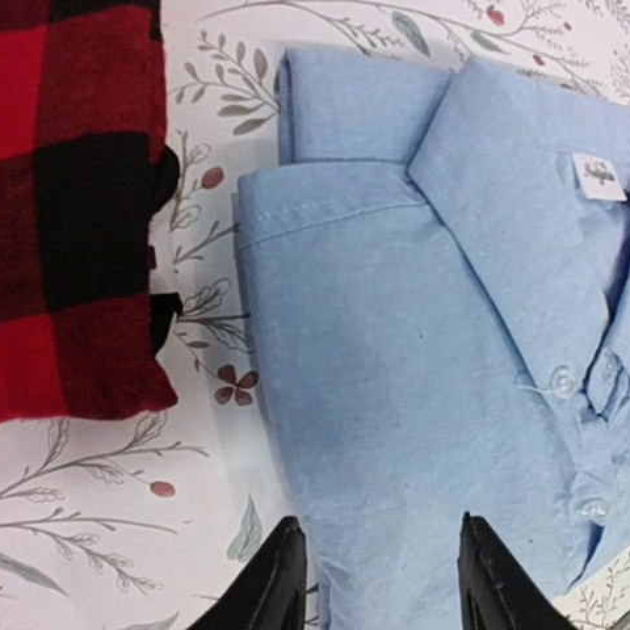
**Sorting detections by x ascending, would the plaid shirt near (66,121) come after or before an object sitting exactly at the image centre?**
before

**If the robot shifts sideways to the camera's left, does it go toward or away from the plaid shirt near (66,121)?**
toward

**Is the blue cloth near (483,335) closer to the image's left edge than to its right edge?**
no

